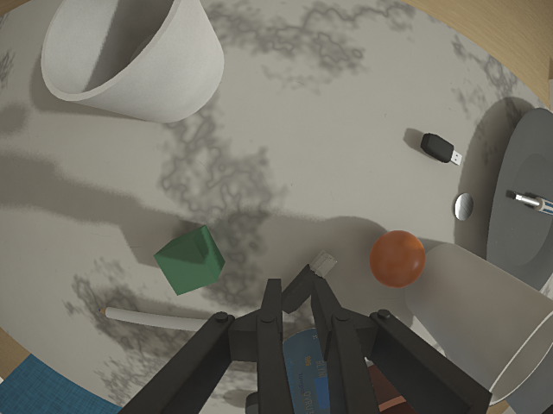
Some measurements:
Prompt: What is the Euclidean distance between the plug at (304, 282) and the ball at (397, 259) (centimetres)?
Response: 6.2 cm

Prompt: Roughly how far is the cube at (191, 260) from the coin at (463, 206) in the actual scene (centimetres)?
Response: 21.0 cm

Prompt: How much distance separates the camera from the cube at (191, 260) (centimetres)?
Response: 13.7 cm

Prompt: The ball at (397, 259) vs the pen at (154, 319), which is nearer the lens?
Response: The ball

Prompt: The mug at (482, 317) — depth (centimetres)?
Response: 9.2 cm

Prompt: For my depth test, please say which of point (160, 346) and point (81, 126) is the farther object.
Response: Point (160, 346)

